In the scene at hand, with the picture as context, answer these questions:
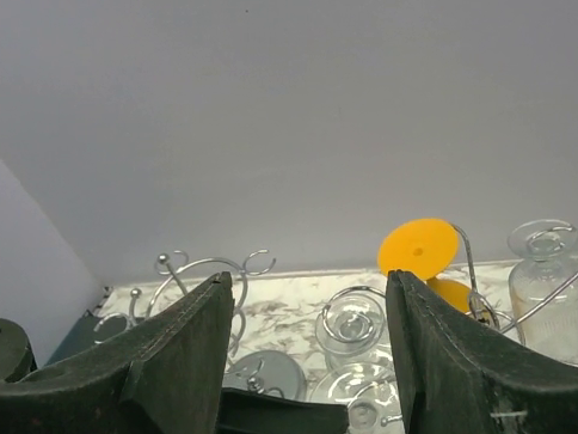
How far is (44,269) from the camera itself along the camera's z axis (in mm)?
992

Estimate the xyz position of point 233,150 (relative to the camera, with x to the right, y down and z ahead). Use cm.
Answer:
(-9.2, -11.3, 80.3)

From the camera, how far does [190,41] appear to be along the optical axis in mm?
697

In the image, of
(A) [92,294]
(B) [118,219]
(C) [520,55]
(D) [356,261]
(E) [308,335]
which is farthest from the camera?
(A) [92,294]

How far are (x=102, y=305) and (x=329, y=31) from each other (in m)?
0.772

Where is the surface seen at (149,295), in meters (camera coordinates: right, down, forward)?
(-0.298, 0.170, 1.033)

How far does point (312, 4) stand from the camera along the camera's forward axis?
2.039ft

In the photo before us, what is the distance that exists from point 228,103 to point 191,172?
0.548 feet

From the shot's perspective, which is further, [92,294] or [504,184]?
[92,294]

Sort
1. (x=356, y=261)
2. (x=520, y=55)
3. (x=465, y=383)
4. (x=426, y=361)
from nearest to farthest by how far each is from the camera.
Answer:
(x=465, y=383) → (x=426, y=361) → (x=520, y=55) → (x=356, y=261)

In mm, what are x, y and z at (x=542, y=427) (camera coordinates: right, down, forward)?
(26, 21, 45)

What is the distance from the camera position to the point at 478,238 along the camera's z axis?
2.618 feet

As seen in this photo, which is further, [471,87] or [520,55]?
[471,87]

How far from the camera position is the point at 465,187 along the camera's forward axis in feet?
2.426

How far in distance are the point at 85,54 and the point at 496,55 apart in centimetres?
61.1

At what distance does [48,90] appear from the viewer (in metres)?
0.814

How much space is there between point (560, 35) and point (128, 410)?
0.669m

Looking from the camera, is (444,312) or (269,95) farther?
(269,95)

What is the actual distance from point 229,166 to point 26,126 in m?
0.377

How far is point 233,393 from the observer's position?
27.8 centimetres

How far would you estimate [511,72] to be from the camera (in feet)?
2.001

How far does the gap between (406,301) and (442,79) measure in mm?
593

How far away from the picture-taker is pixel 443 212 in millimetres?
780
